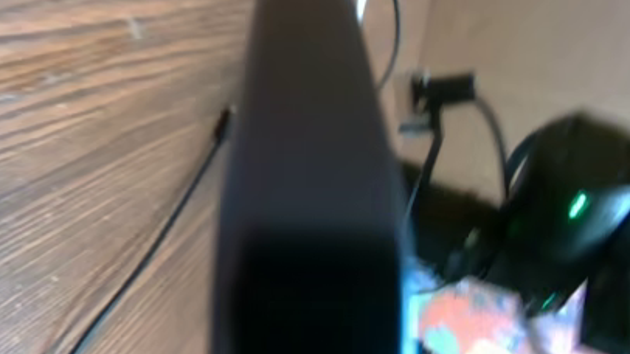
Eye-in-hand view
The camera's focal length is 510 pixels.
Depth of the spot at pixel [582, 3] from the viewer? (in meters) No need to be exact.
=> 0.82 m
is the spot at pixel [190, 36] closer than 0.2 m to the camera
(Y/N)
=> N
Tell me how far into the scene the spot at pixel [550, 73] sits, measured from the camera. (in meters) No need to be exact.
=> 0.88 m
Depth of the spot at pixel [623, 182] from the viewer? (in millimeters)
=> 263 mm
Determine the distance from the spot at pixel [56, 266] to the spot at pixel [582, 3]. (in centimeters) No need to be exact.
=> 86 cm
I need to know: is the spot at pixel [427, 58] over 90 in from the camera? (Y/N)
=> N
